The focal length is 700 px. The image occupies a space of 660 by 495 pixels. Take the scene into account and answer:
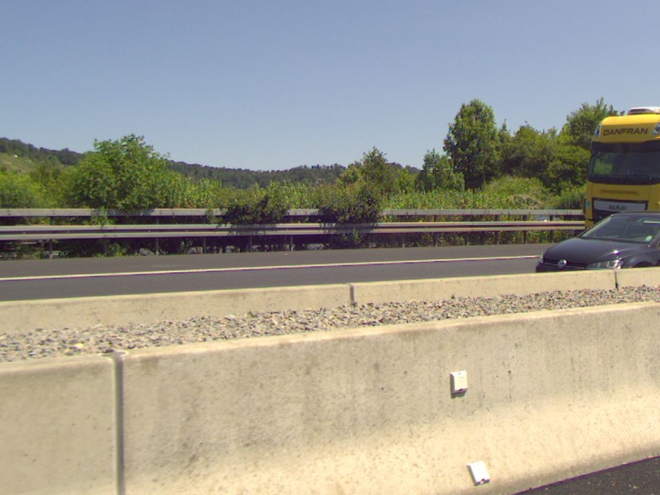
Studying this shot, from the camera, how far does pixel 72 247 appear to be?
18286mm

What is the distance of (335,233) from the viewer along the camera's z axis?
69.4 feet

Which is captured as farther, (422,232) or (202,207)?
(422,232)

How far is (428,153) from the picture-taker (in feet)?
185

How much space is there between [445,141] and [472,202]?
146 feet

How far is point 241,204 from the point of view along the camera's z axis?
19.5 meters

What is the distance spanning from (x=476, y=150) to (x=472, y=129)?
8.59 feet

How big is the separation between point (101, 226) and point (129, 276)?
569 centimetres

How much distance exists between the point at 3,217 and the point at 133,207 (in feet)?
10.1

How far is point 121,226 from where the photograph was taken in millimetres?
18084

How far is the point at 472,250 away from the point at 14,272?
434 inches

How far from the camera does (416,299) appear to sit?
245 inches

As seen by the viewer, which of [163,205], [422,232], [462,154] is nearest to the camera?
[163,205]

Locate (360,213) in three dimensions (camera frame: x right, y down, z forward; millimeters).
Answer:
(928, -1032, 21697)

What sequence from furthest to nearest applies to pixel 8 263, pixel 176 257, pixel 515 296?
pixel 176 257 > pixel 8 263 > pixel 515 296

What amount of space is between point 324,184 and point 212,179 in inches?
134

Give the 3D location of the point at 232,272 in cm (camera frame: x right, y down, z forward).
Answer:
(-189, 44, 1366)

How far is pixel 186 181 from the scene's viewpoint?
2000cm

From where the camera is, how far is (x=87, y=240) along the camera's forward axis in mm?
18465

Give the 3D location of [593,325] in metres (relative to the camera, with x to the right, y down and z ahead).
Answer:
(1.58, 0.45, 4.24)

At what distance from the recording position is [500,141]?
2576 inches

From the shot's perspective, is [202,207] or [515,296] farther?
[202,207]

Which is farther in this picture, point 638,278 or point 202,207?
point 202,207
